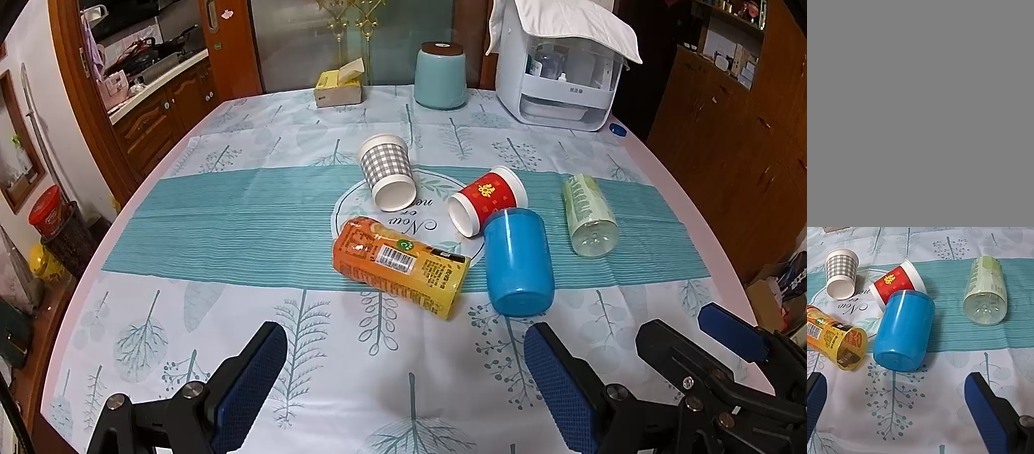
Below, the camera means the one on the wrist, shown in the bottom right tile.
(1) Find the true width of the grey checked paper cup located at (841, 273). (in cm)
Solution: 6.0
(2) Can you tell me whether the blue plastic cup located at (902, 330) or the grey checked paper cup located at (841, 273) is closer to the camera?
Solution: blue plastic cup
